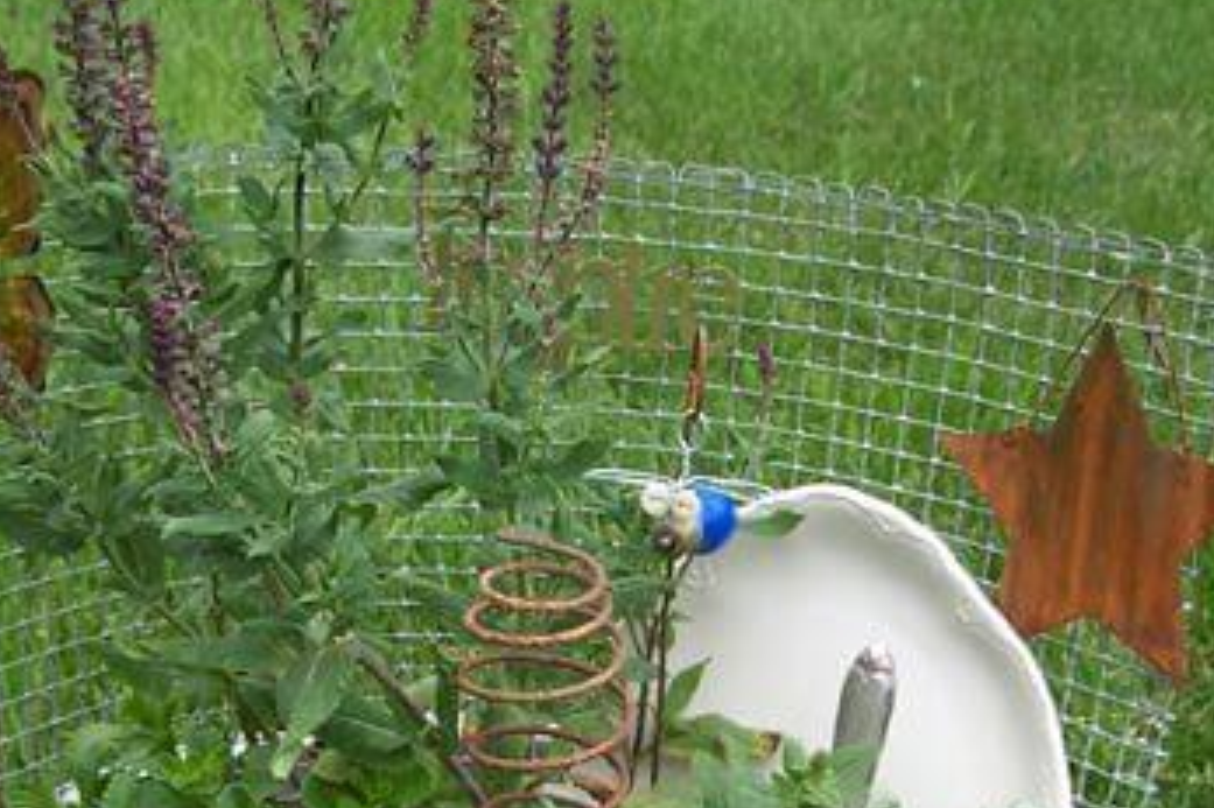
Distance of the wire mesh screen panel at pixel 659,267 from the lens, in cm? about 162.7cm
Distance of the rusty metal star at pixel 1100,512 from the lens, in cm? about 143.1cm
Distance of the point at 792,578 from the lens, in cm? about 148.1cm
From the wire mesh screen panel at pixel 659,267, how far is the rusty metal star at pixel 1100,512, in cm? about 29.5cm
